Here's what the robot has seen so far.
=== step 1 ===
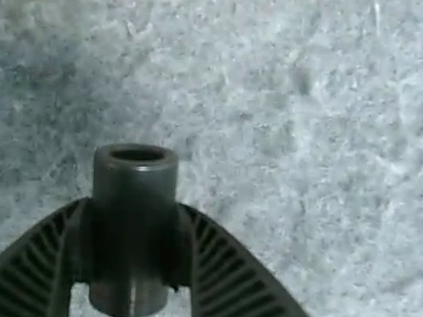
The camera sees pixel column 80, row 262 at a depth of 112 mm.
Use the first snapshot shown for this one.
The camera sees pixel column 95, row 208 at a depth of 121 mm.
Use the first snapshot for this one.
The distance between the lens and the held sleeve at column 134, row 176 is 115 mm.
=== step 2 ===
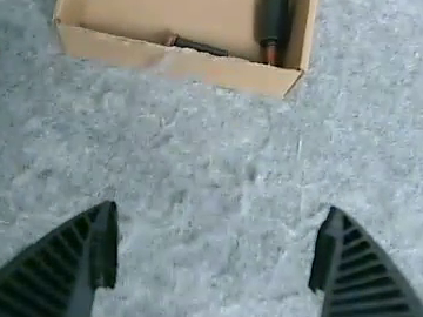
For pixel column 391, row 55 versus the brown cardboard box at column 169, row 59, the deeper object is pixel column 391, row 55.
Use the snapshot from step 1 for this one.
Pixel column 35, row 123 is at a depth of 195 mm.
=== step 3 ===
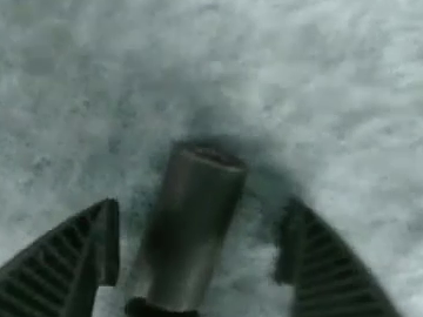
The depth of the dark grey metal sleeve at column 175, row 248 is 112 mm.
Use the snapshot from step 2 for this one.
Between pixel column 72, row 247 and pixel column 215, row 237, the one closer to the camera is pixel column 72, row 247.
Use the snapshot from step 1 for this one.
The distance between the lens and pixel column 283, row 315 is 93 mm.
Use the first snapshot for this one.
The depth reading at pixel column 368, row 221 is 191 mm.
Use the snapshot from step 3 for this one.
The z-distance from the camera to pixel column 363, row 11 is 106 mm.
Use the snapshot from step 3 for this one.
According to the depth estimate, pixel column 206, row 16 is 111 mm from the camera.
